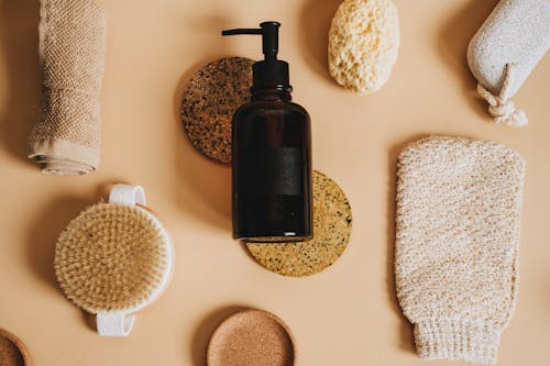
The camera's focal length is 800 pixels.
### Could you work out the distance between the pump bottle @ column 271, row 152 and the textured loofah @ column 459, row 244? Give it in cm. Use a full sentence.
The vector from the pump bottle @ column 271, row 152 to the textured loofah @ column 459, row 244 has a length of 21.0 centimeters.

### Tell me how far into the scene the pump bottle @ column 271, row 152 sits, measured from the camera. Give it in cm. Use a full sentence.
The distance from the camera to the pump bottle @ column 271, row 152 is 72.4 centimeters.

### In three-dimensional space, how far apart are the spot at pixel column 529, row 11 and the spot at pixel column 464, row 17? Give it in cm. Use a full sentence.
As the crow flies, the spot at pixel column 529, row 11 to the spot at pixel column 464, row 17 is 6.3 centimeters.

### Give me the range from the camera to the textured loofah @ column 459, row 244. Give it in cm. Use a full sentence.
The textured loofah @ column 459, row 244 has a depth from the camera of 77.7 centimeters.

